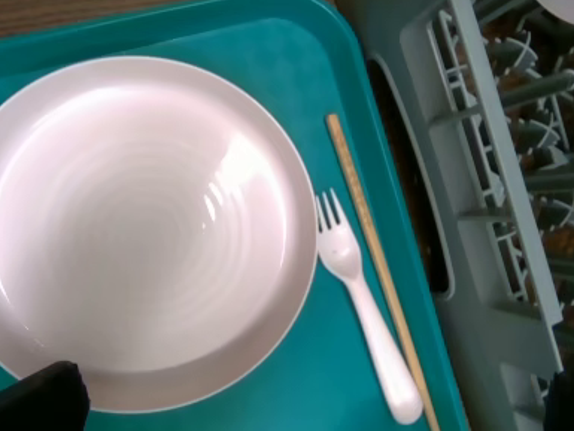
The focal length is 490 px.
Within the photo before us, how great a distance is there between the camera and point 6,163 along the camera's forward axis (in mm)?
253

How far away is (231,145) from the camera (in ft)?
0.910

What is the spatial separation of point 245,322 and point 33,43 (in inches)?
7.25

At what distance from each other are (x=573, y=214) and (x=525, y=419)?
129 millimetres

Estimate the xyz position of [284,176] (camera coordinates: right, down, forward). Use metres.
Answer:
(-0.001, -0.022, 0.278)

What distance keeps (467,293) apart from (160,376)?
178 mm

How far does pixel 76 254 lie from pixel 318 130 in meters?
0.152

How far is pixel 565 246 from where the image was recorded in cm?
32.1

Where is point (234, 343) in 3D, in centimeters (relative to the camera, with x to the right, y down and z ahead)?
(-2.9, 7.3, 27.8)

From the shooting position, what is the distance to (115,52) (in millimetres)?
273

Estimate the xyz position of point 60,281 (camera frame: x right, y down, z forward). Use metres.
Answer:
(-0.120, 0.035, 0.264)

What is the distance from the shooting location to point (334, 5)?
0.296 m

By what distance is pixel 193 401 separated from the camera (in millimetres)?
261

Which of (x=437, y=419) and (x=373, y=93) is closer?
(x=373, y=93)

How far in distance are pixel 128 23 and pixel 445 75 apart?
6.59 inches

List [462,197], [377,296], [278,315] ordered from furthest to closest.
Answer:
[377,296] → [278,315] → [462,197]

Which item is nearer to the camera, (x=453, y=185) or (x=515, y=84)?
(x=453, y=185)

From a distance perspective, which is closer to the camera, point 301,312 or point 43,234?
point 43,234

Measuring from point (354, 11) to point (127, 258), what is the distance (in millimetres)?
191

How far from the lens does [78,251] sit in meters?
0.266

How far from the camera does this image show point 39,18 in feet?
0.878

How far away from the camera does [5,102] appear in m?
0.243

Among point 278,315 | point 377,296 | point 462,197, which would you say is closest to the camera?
point 462,197
